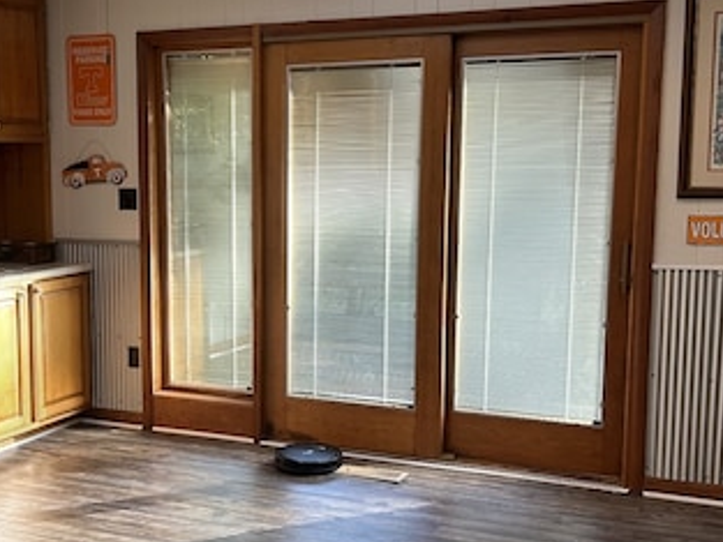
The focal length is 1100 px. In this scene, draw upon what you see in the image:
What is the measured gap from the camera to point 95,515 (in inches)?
169

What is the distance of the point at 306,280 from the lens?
5.36 metres

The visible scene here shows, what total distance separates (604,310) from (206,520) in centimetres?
193

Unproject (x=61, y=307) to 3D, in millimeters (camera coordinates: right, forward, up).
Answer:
(-1533, 5506, -188)

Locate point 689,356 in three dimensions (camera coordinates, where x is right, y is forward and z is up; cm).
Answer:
(134, 470, -36)

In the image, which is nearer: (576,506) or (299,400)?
(576,506)

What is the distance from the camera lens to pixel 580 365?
4.92 m

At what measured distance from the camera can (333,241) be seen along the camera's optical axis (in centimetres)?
528

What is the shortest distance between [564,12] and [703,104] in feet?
2.24

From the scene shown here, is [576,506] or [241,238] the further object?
[241,238]

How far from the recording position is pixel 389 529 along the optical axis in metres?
4.23

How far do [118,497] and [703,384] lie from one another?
2.47 meters

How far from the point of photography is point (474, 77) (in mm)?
5009

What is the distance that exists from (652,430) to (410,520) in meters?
1.15

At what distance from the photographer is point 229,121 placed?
5.45 meters

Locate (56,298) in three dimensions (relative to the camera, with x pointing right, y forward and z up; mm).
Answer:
(-1545, 5464, -139)

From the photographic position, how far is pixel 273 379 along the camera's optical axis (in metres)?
5.45

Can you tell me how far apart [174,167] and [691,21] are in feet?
8.22

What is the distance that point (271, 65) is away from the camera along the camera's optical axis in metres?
5.30

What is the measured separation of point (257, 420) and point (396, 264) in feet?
3.53
